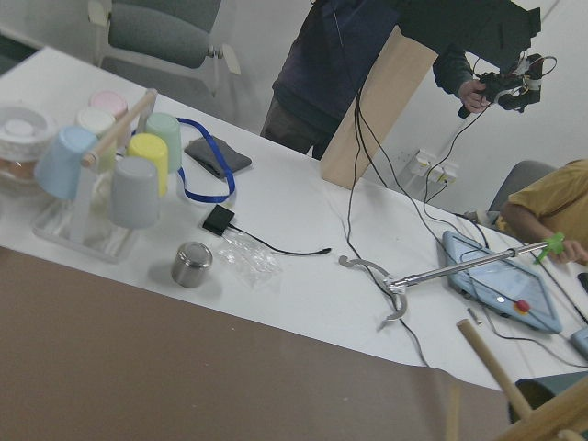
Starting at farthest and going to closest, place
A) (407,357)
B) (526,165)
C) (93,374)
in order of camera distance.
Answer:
(526,165)
(407,357)
(93,374)

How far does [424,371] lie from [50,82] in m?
0.923

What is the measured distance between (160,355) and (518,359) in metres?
0.781

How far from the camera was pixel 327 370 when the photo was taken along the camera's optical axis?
1.790 ft

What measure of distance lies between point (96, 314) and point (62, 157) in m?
0.227

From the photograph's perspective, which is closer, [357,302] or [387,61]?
[357,302]

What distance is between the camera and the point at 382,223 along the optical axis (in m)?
1.103

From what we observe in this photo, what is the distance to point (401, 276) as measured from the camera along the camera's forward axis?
3.160 feet

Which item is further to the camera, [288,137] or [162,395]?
[288,137]

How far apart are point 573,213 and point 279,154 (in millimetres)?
984

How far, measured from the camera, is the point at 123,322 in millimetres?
476

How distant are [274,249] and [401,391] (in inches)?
14.58

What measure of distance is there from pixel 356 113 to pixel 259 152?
262 mm

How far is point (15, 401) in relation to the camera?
1.231 feet

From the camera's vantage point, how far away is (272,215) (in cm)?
92.8

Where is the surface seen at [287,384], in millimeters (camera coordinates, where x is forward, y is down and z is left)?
(505, 191, 9)

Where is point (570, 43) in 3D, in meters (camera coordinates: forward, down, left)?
(2.195, -0.928, -1.425)

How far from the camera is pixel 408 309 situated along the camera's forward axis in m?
0.883

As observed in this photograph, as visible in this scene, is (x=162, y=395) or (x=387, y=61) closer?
(x=162, y=395)

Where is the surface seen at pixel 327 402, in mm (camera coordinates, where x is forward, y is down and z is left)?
(510, 215, -39)

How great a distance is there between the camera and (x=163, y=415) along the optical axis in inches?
16.53

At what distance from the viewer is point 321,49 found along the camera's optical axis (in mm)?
1331

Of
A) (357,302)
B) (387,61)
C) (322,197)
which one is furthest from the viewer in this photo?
(322,197)
